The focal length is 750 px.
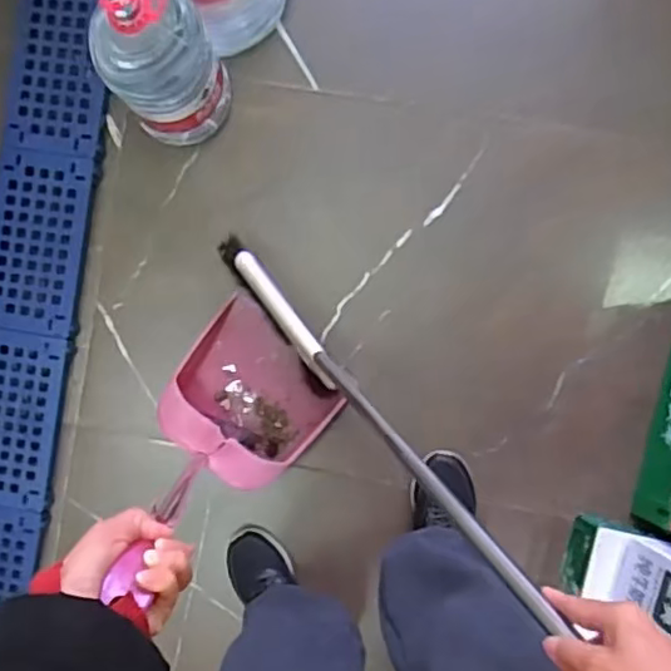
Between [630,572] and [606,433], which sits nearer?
[630,572]

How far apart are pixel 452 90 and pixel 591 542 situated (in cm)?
69.3

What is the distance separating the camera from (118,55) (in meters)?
0.93

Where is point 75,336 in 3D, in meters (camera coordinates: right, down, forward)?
(-0.413, 0.002, 1.169)

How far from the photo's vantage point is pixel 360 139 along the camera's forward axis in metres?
1.18

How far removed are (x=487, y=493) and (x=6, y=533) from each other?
75.6 cm

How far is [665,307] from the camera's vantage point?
117.6 centimetres

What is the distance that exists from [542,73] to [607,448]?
0.56 m

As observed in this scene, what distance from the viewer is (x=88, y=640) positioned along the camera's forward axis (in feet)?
1.20

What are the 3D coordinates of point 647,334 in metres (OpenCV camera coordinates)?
(0.467, 0.002, 1.182)

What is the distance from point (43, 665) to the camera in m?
0.35

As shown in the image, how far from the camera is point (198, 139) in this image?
1.17 metres

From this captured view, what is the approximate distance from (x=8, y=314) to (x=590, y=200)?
898mm

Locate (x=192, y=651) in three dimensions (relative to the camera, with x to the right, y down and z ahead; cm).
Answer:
(-24.5, 54.2, 123.3)

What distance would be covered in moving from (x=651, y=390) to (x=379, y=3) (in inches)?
27.68

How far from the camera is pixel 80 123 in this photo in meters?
1.14

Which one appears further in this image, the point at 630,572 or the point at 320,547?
the point at 320,547

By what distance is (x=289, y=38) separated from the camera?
1.17 metres

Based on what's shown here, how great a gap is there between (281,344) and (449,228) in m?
0.31

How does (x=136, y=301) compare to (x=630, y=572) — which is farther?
(x=136, y=301)

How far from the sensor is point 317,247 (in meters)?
1.18
